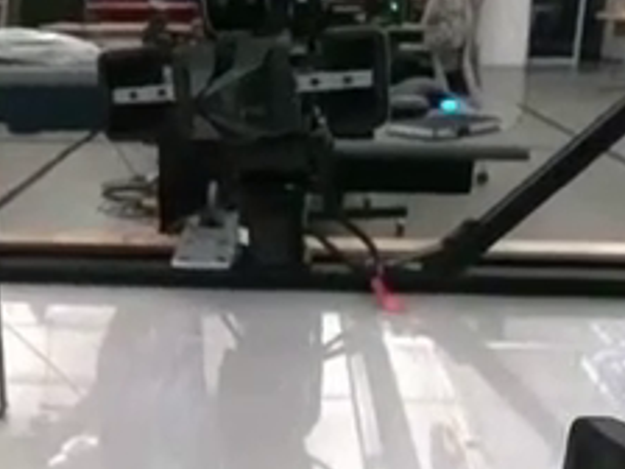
For this image, determine the depth of the surface at 107,85.
A) 603 millimetres
B) 1275 millimetres
-> A) 603 millimetres
For this image, determine the depth of the surface at 394,422.
A) 133 millimetres
B) 267 millimetres
C) 533 millimetres
-> C) 533 millimetres
Depth reading at the surface at 523,442?
A) 357 millimetres
B) 522 millimetres
-> B) 522 millimetres
